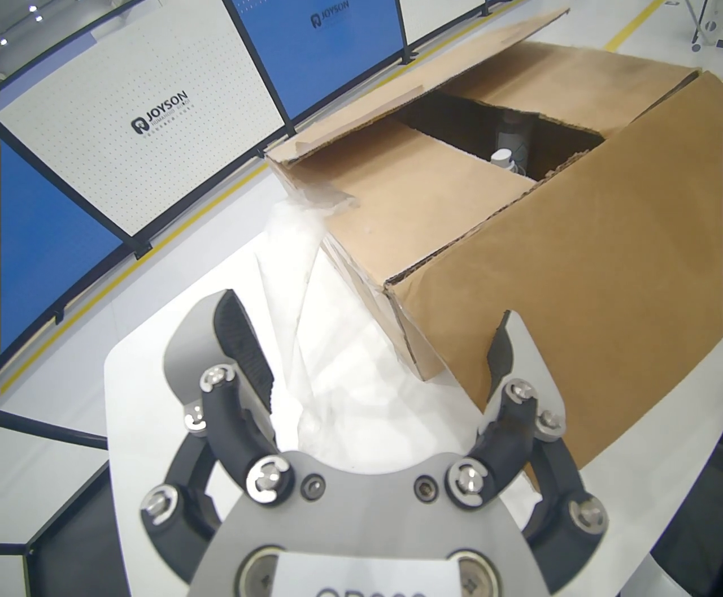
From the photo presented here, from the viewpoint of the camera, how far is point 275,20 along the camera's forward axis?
5.732 feet

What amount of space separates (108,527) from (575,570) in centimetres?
81.0

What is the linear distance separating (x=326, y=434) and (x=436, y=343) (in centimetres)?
19.0

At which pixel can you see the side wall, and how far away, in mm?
(408,348), 200 mm

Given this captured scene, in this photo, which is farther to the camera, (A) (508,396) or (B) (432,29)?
(B) (432,29)

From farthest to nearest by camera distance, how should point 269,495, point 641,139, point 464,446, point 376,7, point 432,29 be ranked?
1. point 432,29
2. point 376,7
3. point 464,446
4. point 641,139
5. point 269,495

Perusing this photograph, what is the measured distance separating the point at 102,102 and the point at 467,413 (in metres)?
2.356

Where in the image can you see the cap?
(503, 159)

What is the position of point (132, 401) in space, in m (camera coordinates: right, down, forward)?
(-0.327, 0.143, 0.356)

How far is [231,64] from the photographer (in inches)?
68.22

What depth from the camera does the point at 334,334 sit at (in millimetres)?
326

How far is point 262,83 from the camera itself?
1.910 meters

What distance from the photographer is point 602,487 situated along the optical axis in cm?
18.2

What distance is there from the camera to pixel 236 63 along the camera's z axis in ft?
5.721

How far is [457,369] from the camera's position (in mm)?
131

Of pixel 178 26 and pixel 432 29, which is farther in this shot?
pixel 432 29

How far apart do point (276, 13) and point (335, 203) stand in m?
2.523

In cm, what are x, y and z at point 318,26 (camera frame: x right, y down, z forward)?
(-38.3, -206.8, 192.3)

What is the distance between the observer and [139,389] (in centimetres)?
36.5
